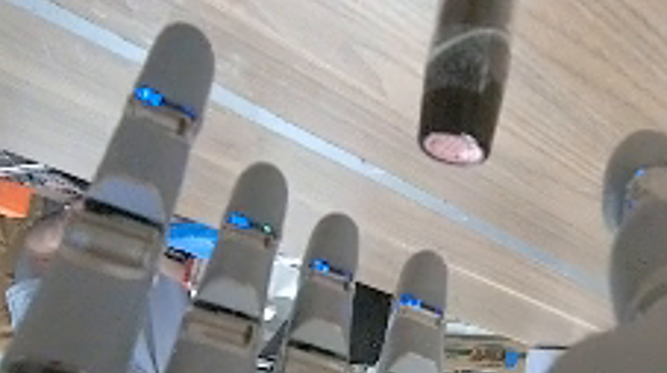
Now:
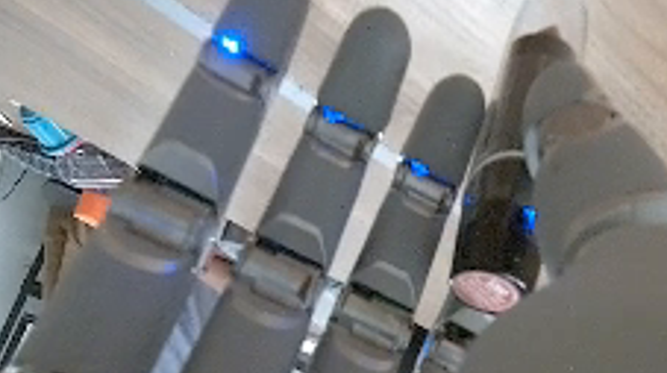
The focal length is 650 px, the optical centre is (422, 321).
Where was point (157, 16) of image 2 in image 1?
[21, 12]
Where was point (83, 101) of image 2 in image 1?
out of view
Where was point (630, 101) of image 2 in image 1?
[517, 63]
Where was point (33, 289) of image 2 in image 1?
out of view
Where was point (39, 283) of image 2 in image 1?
out of view
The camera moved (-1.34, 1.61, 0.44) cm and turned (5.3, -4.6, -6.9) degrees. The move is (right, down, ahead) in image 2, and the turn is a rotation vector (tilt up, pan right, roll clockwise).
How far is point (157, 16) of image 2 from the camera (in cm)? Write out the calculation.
In image 1: (21, 12)
Lens distortion: small, but non-square pixels can throw off triangulation
Depth by eye ≈ 31.3 cm
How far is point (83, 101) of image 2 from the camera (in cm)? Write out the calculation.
In image 1: out of view, so can't triangulate
Depth by eye ≈ 44.2 cm
